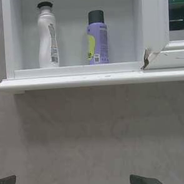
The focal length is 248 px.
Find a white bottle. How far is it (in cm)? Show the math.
Position in the image: (48, 36)
Opposite edges: (47, 1), (49, 66)
Size in pixels = sqrt((49 - 47)^2 + (66 - 1)^2) = 65 px
Actual size ≈ 11.2 cm
Depth = focal length * actual size / size in pixels = 248 * 11.2 / 65 = 42.7 cm
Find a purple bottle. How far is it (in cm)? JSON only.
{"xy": [97, 37], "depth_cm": 40.1}
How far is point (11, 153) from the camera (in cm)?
48.3
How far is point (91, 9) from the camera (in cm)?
44.3
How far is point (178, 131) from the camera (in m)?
0.443
